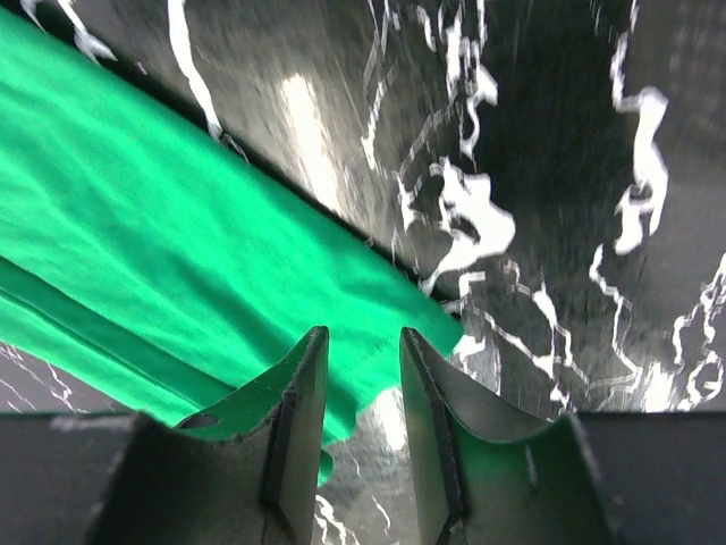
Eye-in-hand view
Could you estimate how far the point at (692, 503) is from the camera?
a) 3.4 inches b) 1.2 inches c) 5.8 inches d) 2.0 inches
b
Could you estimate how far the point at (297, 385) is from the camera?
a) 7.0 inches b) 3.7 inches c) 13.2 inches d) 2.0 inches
b
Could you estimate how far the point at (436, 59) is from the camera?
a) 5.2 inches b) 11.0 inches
a
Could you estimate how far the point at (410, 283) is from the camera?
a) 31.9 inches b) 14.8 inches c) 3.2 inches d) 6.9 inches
d
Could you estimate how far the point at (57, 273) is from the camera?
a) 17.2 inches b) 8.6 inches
b
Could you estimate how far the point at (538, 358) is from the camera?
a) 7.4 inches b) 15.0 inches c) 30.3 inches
a
